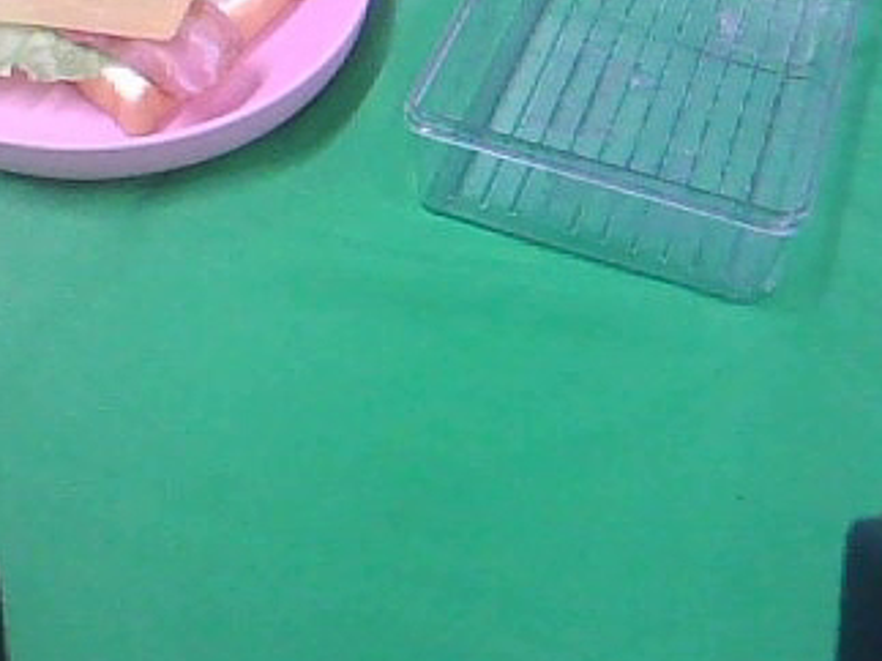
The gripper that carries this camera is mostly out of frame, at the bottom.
- I need the approach-axis distance from the fingertips to the plate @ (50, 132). Answer in a sentence.
- The approach-axis offset between the TCP and the plate is 36.8 cm.
- I want to know how far the box @ (626, 99) is from the camera. Answer in a sentence.
- The box @ (626, 99) sits 51.3 cm from the camera.
- How far left or right should I steer the arm to line up with the plate? Answer in a sentence.
- The left-right offset of the plate with respect to the end effector is 11.6 cm left.
- Would a move to the left bring the gripper in line with the box @ (626, 99)?
- no
